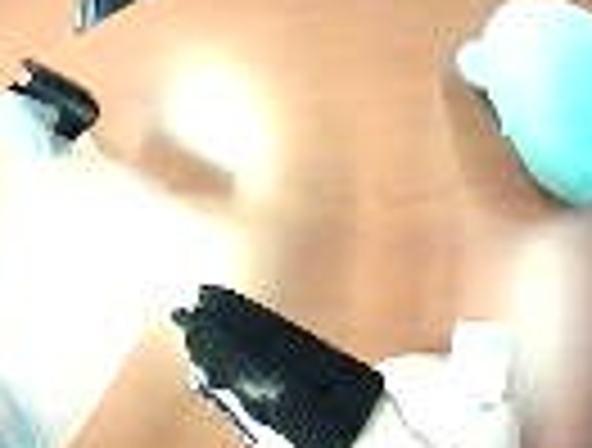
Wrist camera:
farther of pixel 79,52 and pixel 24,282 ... pixel 79,52
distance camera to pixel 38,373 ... 17.2 centimetres
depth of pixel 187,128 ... 30.4 centimetres
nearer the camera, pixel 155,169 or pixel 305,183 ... pixel 305,183
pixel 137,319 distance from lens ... 26.6 centimetres
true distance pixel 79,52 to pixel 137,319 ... 36.6 centimetres
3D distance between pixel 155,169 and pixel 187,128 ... 4.9 centimetres
